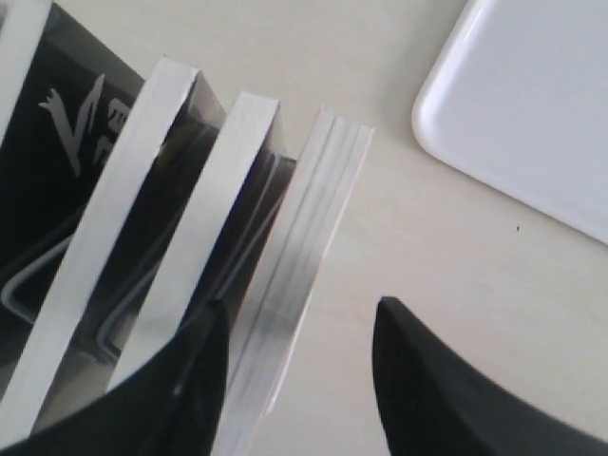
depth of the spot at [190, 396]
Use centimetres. 8.3 centimetres
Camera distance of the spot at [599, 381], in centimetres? 32.3 centimetres
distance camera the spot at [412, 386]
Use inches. 3.4 inches
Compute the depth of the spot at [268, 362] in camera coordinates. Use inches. 4.9 inches
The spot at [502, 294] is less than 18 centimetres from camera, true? Nope
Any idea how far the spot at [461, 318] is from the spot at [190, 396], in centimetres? 28.2 centimetres
